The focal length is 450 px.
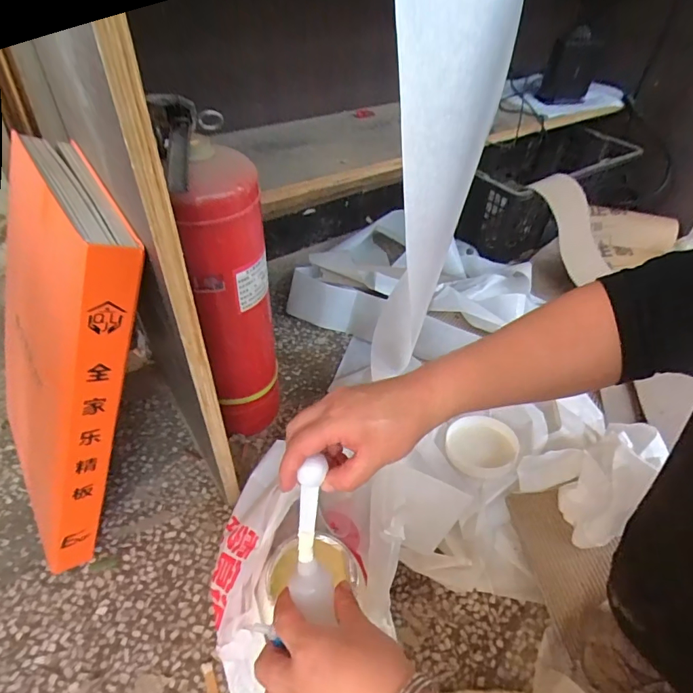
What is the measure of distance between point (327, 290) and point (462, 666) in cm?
59.1

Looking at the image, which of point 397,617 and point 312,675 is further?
point 397,617

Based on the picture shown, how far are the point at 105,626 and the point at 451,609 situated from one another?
1.300 ft

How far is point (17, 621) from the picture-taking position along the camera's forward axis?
0.500m

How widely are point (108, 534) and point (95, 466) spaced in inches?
6.41

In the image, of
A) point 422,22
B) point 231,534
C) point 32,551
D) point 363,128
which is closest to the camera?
point 422,22

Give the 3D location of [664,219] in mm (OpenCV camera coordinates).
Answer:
(782, -313, 1095)

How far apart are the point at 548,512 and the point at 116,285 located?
59.2 cm

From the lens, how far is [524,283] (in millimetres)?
902

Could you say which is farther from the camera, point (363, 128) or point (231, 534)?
point (363, 128)

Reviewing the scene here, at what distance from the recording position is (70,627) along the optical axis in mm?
498

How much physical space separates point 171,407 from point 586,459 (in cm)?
60.6

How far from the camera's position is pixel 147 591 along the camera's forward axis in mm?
527

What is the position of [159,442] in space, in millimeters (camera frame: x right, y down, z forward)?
(-281, 144, 669)

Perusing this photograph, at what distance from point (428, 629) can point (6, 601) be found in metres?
0.487

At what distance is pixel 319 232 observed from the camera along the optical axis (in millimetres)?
1029

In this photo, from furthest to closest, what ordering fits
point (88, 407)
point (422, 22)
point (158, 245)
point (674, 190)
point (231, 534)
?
point (674, 190) > point (231, 534) > point (88, 407) > point (158, 245) > point (422, 22)

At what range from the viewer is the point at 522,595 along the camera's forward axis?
0.538 m

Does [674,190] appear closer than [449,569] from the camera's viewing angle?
No

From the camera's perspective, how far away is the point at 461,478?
586 millimetres

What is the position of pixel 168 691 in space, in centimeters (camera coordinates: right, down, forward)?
(-18.4, 35.8, 46.1)

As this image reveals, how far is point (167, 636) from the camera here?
1.625 feet

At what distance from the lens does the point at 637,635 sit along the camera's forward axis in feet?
1.456
